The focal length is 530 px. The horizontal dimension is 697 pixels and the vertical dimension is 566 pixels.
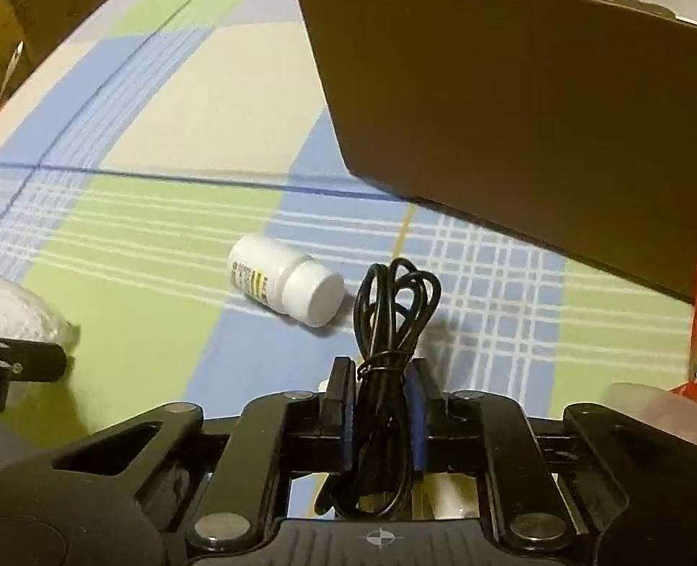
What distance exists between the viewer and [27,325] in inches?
9.05

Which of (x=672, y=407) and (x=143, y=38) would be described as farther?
(x=143, y=38)

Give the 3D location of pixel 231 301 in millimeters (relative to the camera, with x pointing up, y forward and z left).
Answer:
(-9, 244, 54)

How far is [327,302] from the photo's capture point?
218 mm

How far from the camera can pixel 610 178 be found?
17.0cm

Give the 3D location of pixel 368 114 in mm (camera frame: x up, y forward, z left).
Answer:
(72, 223, -8)

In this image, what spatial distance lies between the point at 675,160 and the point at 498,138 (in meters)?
0.07

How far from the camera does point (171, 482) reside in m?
0.07

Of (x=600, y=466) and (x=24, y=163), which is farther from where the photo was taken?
(x=24, y=163)

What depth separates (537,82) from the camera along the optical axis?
0.16 metres

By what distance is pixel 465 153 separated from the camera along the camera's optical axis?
0.21 m

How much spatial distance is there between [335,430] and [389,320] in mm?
53

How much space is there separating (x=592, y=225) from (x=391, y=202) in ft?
0.33

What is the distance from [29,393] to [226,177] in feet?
0.53

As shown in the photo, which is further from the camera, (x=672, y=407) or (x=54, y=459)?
(x=672, y=407)

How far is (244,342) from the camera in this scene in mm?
229

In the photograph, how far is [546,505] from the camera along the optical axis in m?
0.06
